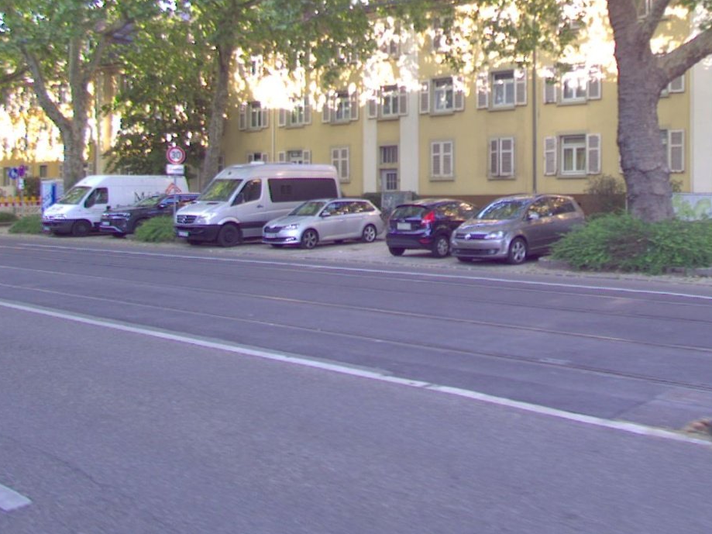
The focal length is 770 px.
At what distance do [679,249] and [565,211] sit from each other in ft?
14.7

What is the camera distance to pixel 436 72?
115 ft

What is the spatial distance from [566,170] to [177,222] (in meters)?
15.6

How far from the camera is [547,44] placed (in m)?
26.1

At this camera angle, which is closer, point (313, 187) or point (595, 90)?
point (313, 187)

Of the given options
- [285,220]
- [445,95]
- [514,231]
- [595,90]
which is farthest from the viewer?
[445,95]

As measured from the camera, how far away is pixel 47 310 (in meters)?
10.3

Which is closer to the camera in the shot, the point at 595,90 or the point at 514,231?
the point at 514,231

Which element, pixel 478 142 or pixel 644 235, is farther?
pixel 478 142

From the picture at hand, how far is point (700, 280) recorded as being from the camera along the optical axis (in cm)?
1365

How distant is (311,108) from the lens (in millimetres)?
41211

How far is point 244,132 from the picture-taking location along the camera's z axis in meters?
45.2

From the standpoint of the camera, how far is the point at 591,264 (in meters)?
15.6

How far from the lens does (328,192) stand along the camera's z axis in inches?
1074

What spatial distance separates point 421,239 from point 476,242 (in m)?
2.20

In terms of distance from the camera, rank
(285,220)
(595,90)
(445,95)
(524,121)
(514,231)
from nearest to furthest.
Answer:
(514,231), (285,220), (595,90), (524,121), (445,95)

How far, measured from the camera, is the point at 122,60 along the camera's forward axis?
151 feet

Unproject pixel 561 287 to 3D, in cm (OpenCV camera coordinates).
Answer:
(321, 32, 1187)

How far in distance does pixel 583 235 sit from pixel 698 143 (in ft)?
43.3

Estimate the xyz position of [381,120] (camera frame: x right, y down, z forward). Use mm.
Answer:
(1269, -6961, 37493)

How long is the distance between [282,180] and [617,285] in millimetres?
15291

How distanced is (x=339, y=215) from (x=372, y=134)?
47.8 ft

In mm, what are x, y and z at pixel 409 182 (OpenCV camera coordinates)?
(2548, -3905, 36508)
